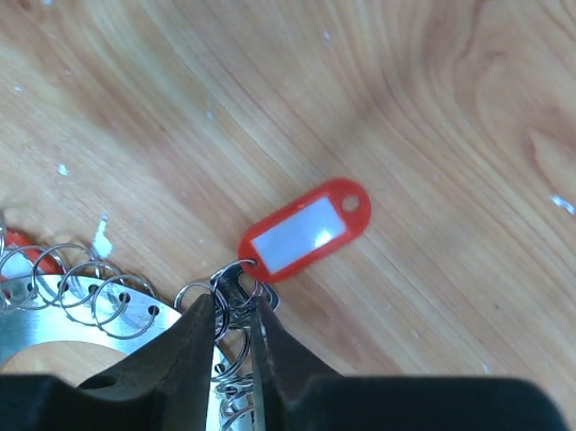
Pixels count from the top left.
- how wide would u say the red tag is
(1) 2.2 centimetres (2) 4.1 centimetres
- (1) 2.2 centimetres
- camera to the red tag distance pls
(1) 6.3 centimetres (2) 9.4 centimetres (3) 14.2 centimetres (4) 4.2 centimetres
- (3) 14.2 centimetres
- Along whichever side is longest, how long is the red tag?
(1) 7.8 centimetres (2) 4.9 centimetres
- (2) 4.9 centimetres
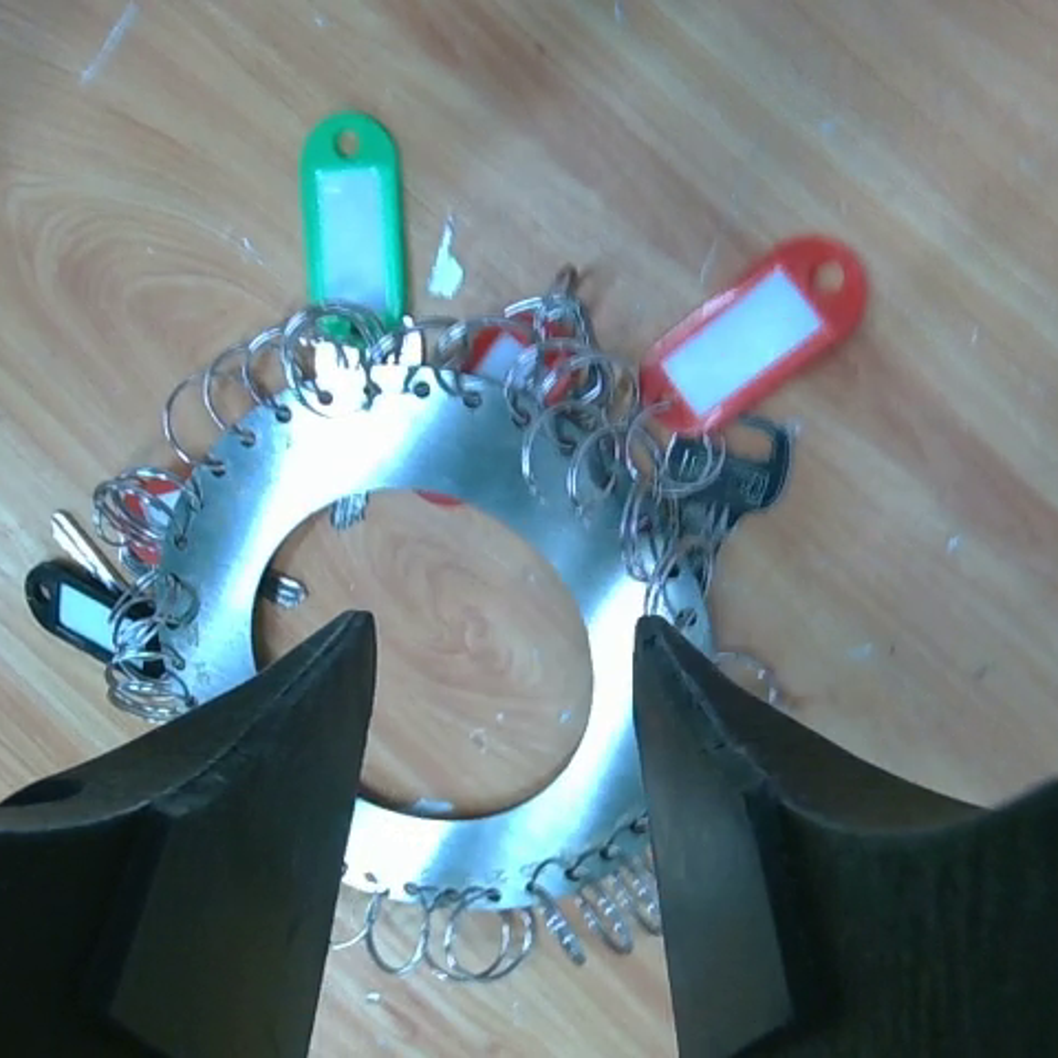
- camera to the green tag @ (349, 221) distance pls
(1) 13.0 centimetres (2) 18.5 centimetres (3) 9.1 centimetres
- (2) 18.5 centimetres
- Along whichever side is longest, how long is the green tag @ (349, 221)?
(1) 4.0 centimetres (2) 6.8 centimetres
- (1) 4.0 centimetres
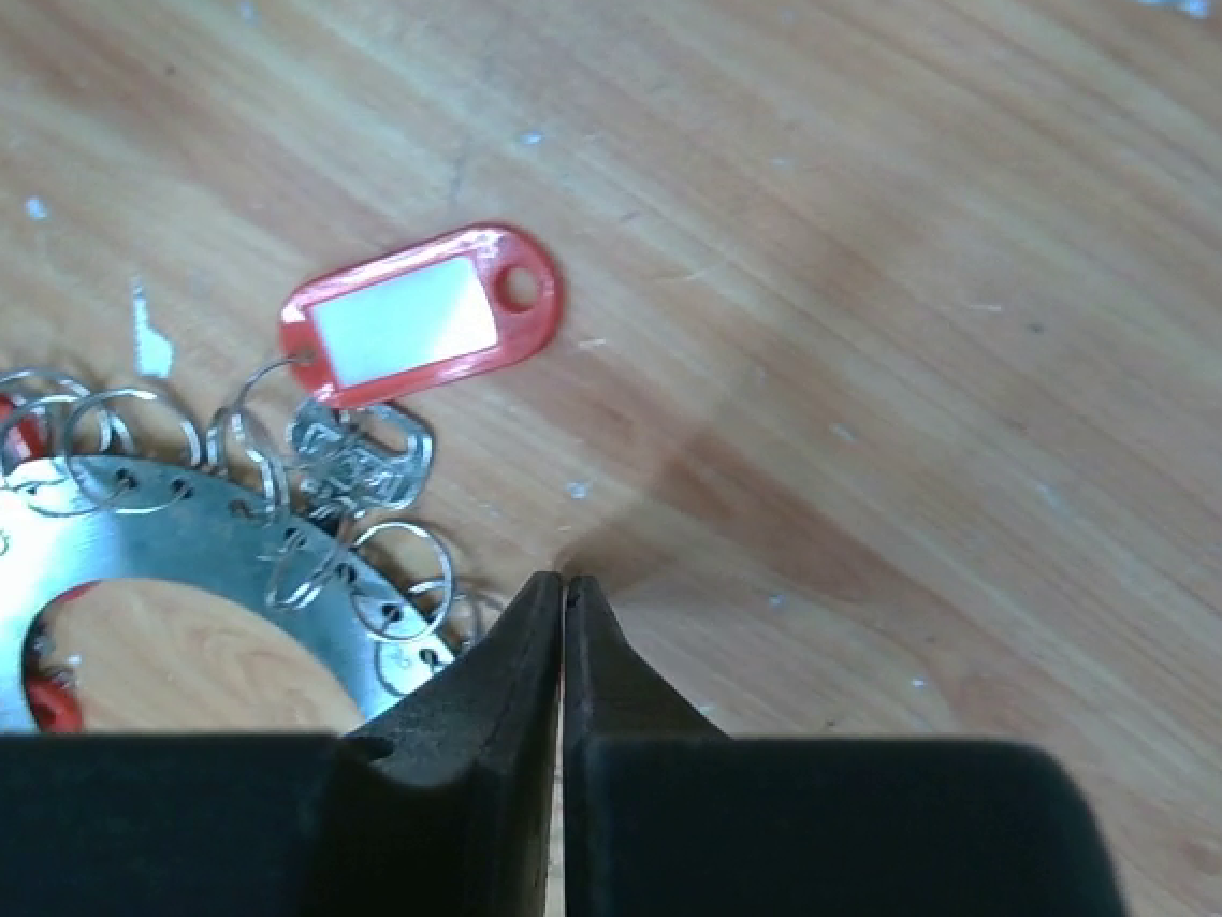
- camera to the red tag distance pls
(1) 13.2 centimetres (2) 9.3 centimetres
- (1) 13.2 centimetres
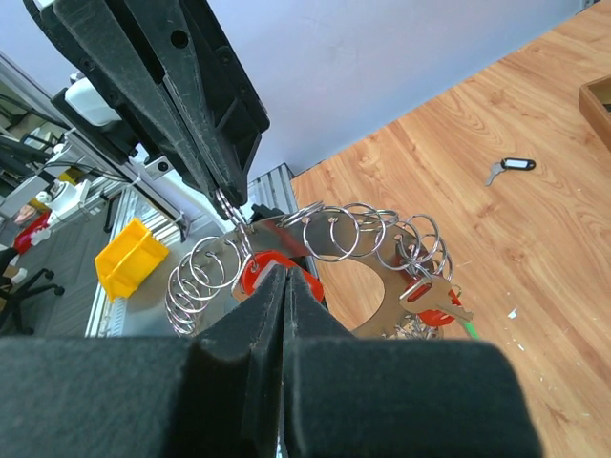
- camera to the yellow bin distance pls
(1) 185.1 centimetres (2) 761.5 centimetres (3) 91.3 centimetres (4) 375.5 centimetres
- (3) 91.3 centimetres
